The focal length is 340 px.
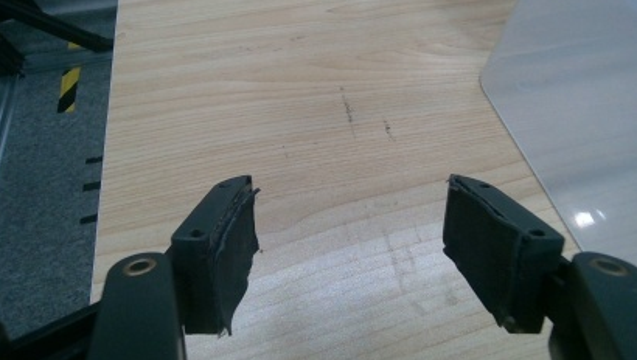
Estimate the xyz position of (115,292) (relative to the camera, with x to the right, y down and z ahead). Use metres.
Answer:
(-0.037, 0.020, 0.060)

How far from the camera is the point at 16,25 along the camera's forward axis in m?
1.147

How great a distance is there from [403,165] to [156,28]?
21.0 cm

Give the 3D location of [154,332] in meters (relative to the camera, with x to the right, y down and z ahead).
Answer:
(-0.025, 0.024, 0.052)

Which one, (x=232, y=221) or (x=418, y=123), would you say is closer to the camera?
(x=232, y=221)

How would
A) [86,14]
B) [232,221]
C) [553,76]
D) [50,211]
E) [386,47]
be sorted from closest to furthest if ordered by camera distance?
[232,221] → [553,76] → [386,47] → [50,211] → [86,14]

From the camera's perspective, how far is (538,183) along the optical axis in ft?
0.614

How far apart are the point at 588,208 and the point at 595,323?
0.145 metres

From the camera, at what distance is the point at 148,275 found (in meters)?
0.065

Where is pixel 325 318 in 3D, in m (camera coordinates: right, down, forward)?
(0.003, 0.064, 0.155)

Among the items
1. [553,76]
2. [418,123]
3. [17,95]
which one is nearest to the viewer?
[553,76]

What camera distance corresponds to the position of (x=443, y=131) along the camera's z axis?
0.206m

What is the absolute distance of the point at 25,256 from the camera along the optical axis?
778mm

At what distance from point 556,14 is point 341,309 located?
171mm

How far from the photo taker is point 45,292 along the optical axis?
74.2cm

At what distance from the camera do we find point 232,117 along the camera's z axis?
0.696ft

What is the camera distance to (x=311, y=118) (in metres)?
0.211

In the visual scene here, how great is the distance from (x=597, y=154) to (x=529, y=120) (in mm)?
41

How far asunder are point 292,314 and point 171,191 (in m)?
0.095

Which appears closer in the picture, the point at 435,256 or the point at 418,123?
the point at 435,256

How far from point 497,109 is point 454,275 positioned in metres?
0.112

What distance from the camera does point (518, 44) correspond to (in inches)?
7.25

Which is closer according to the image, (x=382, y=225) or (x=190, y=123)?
(x=382, y=225)
